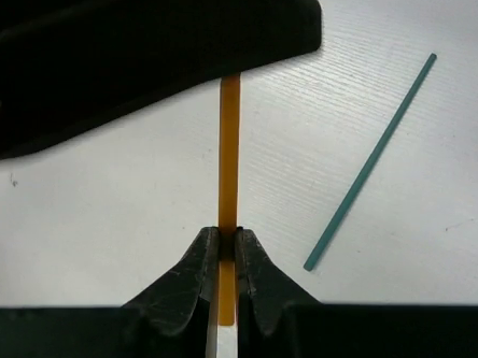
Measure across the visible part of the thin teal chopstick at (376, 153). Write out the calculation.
Physical span: about 18.6 cm
Endpoints: (306, 270), (435, 56)
Span in the image = sqrt((435 - 306)^2 + (270 - 56)^2) = 250 px
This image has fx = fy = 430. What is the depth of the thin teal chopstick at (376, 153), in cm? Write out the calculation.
Depth = focal length * physical span / span in the image = 430 * 18.6 / 250 = 32.0 cm
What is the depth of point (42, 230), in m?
0.463
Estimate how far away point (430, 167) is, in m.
0.304
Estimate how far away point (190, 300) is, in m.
0.085
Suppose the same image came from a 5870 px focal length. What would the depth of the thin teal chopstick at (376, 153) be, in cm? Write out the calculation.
Depth = focal length * physical span / span in the image = 5870 * 18.6 / 250 = 436.7 cm
